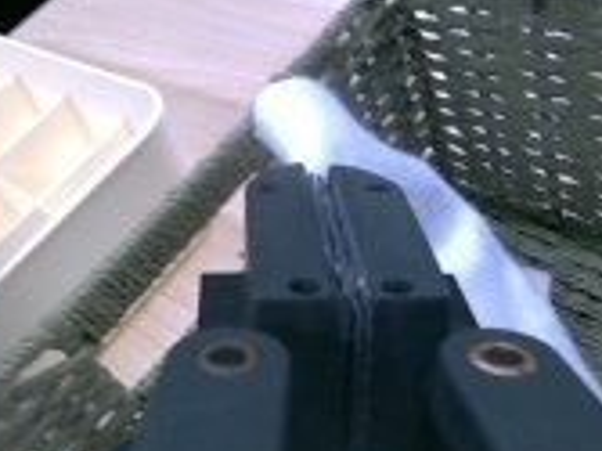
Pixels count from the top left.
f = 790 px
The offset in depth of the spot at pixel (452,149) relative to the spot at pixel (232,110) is -12cm.
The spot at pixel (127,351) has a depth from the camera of 36cm.
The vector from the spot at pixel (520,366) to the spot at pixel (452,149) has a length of 27cm.
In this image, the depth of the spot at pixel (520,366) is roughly 7cm.
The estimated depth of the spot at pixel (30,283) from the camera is 31cm.
